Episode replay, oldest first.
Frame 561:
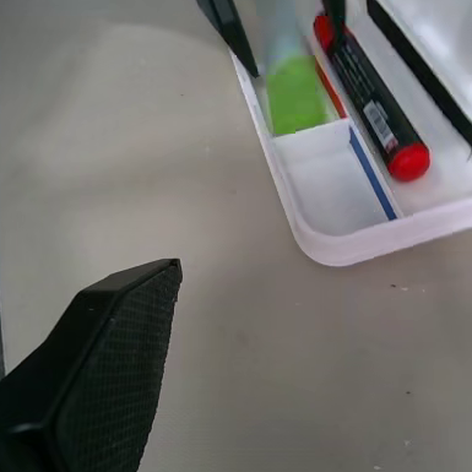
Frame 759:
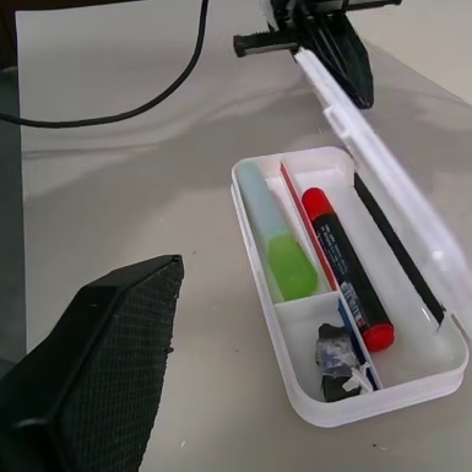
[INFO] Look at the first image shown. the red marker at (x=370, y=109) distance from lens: 229 mm
